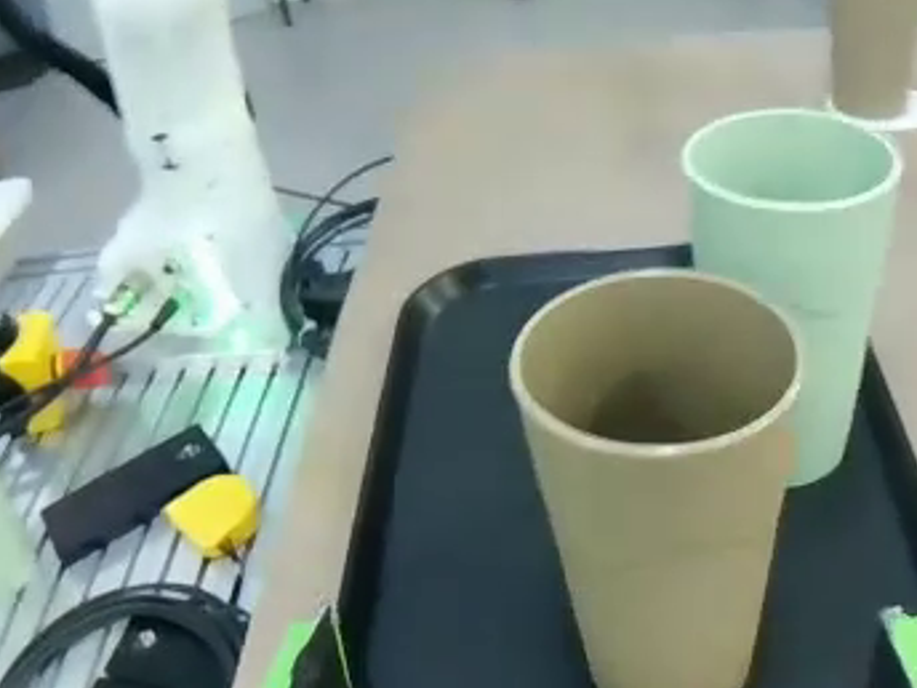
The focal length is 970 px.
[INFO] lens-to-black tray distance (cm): 45
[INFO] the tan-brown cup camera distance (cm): 25
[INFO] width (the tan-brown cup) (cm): 7
